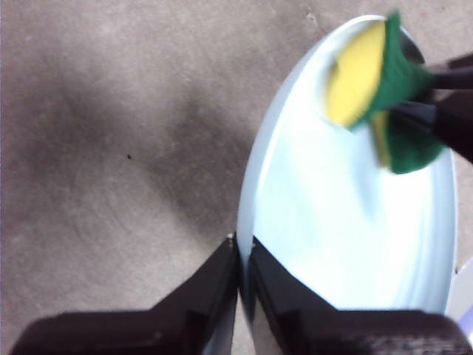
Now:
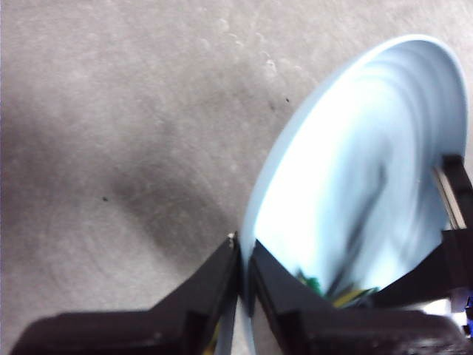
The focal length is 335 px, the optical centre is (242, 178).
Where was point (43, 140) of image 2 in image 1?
[71, 95]
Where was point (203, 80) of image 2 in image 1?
[235, 35]
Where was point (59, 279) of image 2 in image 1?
[83, 232]
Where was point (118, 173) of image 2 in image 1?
[143, 131]
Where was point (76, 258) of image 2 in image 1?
[99, 213]
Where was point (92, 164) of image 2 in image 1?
[117, 121]
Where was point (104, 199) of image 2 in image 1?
[128, 156]
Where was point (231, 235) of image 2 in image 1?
on the gripper
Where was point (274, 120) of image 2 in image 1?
hidden
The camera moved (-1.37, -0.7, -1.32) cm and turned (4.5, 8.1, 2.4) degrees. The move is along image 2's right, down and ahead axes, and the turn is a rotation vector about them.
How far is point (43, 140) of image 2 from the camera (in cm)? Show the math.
Match in image 1: (71, 95)
Lens distortion: small
With the camera's turn undone = (71, 95) rotated by (-4.5, -8.1, -2.4) degrees = (7, 125)
Disparity in x = 7 - 43 = -36 px
Pixels from centre = 7 - 242 = -235 px
Depth = (focal length * move right - pixels from centre * move ahead) / disparity = (335 * (-1.37) - (-235) * (-1.32)) / (-36) = (-458.95 - 310.2) / (-36) = -769.15 / (-36) = 21.4 cm
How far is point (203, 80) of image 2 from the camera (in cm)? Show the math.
Match in image 1: (235, 35)
Lens distortion: small
With the camera's turn undone = (235, 35) rotated by (-4.5, -8.1, -2.4) degrees = (183, 65)
Disparity in x = 183 - 203 = -20 px
Pixels from centre = 183 - 242 = -59 px
Depth = (focal length * move right - pixels from centre * move ahead) / disparity = (335 * (-1.37) - (-59) * (-1.32)) / (-20) = (-458.95 - 77.88) / (-20) = -536.83 / (-20) = 26.8 cm
